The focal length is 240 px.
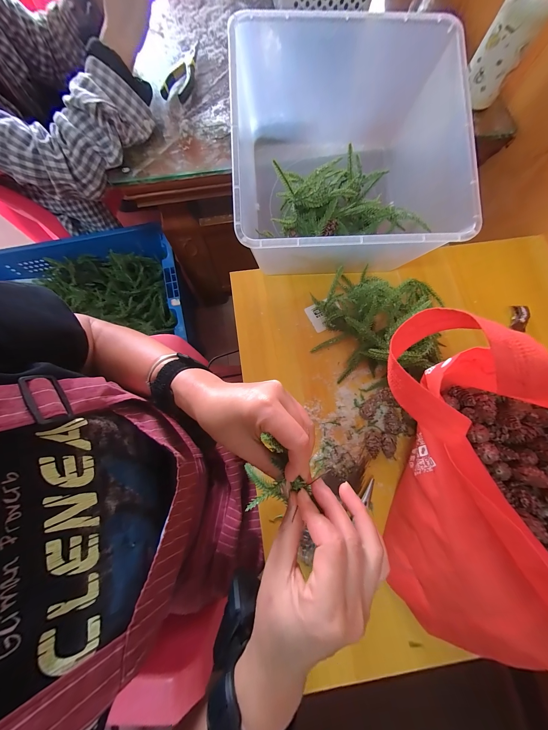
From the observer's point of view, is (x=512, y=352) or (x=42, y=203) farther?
(x=42, y=203)

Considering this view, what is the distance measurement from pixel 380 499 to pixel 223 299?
32.28 inches

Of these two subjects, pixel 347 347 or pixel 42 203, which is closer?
pixel 347 347

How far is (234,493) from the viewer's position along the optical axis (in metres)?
0.367

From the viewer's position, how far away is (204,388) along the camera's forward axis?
8.46 inches

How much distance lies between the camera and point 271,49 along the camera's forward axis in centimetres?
32.6

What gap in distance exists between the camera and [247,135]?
40.8 centimetres

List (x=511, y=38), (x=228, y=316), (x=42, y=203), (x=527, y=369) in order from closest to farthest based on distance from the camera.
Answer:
(x=527, y=369)
(x=511, y=38)
(x=42, y=203)
(x=228, y=316)

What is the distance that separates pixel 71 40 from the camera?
50.4 centimetres

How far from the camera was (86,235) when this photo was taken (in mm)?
696

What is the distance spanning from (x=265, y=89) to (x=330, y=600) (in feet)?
2.002

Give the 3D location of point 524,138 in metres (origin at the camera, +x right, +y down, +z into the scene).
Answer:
(0.495, -0.448, 0.471)

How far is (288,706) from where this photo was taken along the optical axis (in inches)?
6.47

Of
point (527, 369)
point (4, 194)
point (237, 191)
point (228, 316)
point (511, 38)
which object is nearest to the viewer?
point (527, 369)

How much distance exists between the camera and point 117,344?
0.879 feet

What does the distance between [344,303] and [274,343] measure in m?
0.125

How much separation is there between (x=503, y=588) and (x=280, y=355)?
34.9 cm

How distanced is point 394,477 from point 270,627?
0.265 m

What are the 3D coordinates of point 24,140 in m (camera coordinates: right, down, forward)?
(-0.392, -0.354, 0.376)

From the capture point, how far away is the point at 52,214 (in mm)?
631

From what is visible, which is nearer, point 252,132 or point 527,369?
point 527,369

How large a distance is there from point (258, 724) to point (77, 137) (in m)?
0.716

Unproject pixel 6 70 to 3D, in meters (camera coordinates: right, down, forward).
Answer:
(-0.531, -0.584, 0.473)
